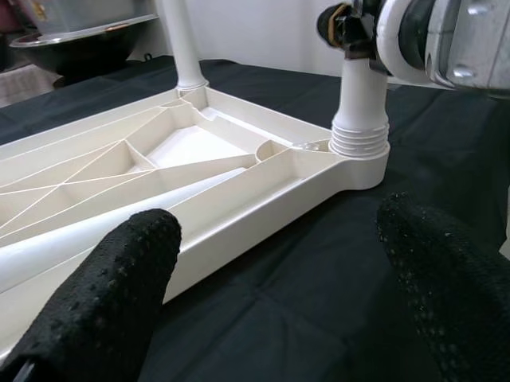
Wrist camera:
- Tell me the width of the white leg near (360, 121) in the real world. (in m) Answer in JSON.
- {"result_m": 0.04}
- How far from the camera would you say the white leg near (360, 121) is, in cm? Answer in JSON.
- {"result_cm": 26}
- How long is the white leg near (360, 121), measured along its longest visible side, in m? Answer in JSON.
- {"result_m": 0.08}
